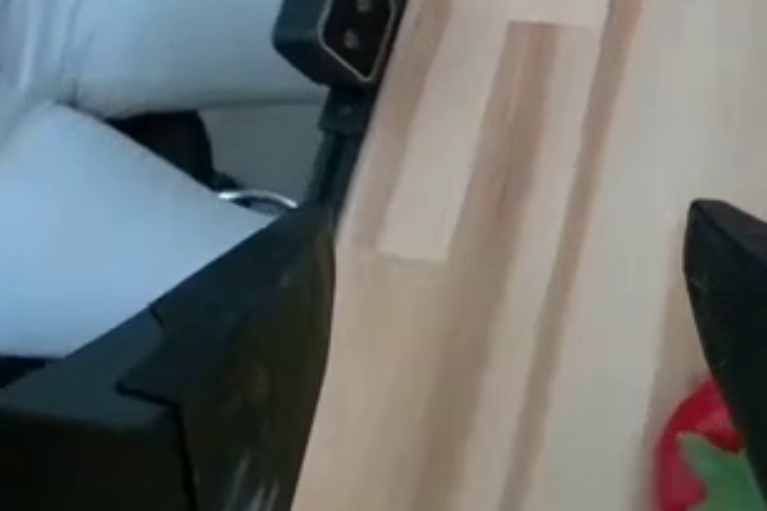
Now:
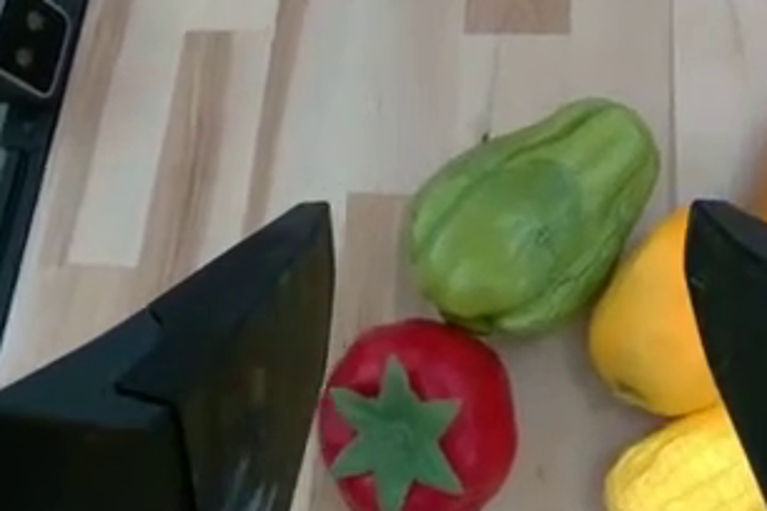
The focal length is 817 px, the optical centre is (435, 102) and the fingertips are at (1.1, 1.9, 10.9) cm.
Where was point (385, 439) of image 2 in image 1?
[741, 506]
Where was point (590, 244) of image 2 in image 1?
out of view
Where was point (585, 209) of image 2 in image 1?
out of view
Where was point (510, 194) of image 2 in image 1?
out of view
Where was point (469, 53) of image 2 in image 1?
out of view
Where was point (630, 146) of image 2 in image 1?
out of view
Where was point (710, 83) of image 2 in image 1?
out of view
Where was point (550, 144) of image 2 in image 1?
out of view
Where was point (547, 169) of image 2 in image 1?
out of view
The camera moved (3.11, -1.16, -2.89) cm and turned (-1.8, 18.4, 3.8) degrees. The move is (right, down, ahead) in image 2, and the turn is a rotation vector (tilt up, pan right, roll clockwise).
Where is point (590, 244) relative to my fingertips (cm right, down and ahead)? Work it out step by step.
Same point in image 1: out of view, so can't triangulate
Depth by eye ≈ 27.5 cm
Right of the camera = (x - centre x) × depth / focal length = (590 - 435) × 27.5 / 817 = 5.2 cm
Down from the camera = (y - centre y) × depth / focal length = (244 - 102) × 27.5 / 817 = 4.8 cm
Offset = (right, down, depth) - fingertips = (5.2, 4.8, 27.5) - (1.1, 1.9, 10.9) = (4.1, 2.9, 16.6) cm
Would the fingertips close on that exact spot? no
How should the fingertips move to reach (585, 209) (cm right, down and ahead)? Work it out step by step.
Same point in image 1: out of view, so can't triangulate
Depth by eye ≈ 27.7 cm
Right of the camera = (x - centre x) × depth / focal length = (585 - 435) × 27.7 / 817 = 5.1 cm
Down from the camera = (y - centre y) × depth / focal length = (209 - 102) × 27.7 / 817 = 3.6 cm
Offset = (right, down, depth) - fingertips = (5.1, 3.6, 27.7) - (1.1, 1.9, 10.9) = (4.0, 1.7, 16.8) cm
Would the fingertips close on that exact spot? no
